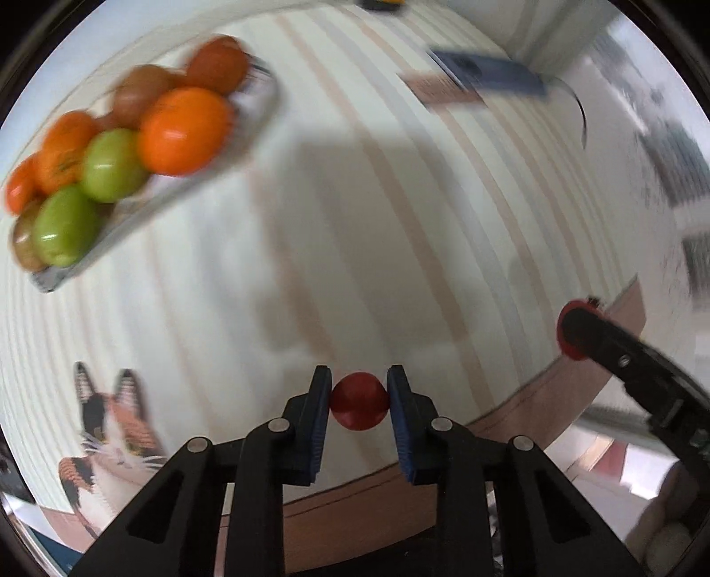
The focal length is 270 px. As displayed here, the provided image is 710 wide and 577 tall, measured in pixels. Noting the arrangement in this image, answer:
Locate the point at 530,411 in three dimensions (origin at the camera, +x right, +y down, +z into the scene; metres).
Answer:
(0.136, 0.086, 0.169)

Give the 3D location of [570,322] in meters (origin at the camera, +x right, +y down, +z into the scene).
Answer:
(0.120, 0.012, 0.118)

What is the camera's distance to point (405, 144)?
176 millimetres

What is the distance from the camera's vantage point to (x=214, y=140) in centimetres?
12.7

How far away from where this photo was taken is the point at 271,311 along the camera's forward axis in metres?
0.157

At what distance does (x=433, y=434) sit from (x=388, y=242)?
12.3 centimetres

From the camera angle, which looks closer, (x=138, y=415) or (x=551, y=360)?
(x=138, y=415)

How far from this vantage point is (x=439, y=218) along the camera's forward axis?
0.173 meters

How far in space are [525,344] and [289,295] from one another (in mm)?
170

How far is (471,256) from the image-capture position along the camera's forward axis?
173 millimetres

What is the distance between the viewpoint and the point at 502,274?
17.5 cm

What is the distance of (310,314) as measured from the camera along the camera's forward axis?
159mm

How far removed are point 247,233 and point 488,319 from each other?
169 millimetres

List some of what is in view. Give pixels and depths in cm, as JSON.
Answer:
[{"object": "small red tomato", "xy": [359, 408], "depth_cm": 11.0}, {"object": "striped counter", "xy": [355, 213], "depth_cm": 16.7}]

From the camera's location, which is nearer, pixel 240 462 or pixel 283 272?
pixel 240 462

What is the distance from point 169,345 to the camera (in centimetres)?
14.8

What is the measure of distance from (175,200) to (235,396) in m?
0.142
